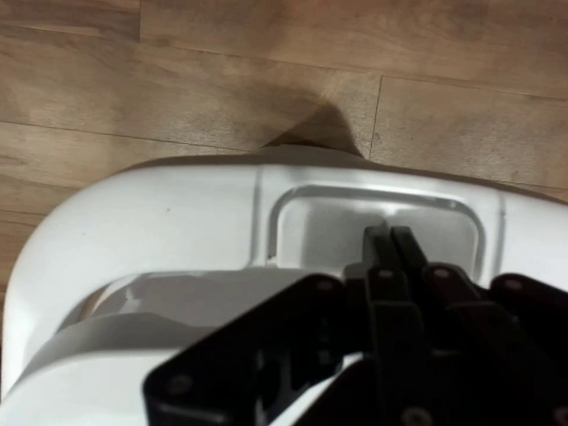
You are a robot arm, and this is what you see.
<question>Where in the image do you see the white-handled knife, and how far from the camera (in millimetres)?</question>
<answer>I can't tell, because I don't see any white-handled knife.</answer>
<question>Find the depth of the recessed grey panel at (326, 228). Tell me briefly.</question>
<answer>From the viewpoint of this photo, the recessed grey panel at (326, 228) is 171 millimeters away.</answer>
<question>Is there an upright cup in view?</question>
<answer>no</answer>
